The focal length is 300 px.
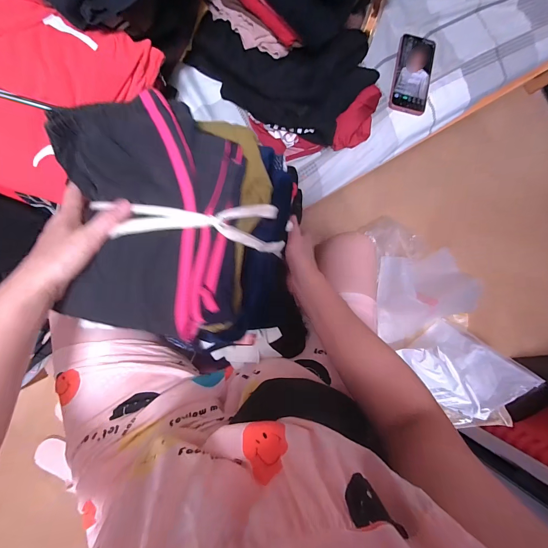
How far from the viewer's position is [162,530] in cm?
20.6

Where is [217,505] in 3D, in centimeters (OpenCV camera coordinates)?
(-4.6, 18.7, 24.9)

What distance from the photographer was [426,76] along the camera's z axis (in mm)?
631

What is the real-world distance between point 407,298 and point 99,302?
3.005 feet

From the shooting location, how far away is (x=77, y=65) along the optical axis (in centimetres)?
37.8

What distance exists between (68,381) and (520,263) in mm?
1636

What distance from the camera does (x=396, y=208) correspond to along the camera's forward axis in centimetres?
134.3

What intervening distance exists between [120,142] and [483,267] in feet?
5.041

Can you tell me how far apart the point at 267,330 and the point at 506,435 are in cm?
94.9

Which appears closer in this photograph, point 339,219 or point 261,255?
point 261,255

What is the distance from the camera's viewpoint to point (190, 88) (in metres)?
0.566

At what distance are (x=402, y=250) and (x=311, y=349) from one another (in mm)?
693

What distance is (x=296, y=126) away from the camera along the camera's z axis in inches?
21.10

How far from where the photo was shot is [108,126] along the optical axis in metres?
0.291

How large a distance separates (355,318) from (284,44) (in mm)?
446

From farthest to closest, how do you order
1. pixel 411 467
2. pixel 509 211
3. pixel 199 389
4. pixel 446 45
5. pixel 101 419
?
pixel 509 211, pixel 446 45, pixel 199 389, pixel 101 419, pixel 411 467

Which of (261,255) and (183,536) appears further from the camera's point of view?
(261,255)

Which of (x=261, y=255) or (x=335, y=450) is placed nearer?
(x=335, y=450)

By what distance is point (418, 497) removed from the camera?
20.9cm

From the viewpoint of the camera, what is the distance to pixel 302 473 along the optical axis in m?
0.234

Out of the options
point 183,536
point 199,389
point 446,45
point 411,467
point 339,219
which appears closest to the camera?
point 183,536

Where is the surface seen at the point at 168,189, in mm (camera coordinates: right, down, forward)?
(-108, -86, 306)

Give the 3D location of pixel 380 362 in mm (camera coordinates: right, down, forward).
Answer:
(126, 104, 365)
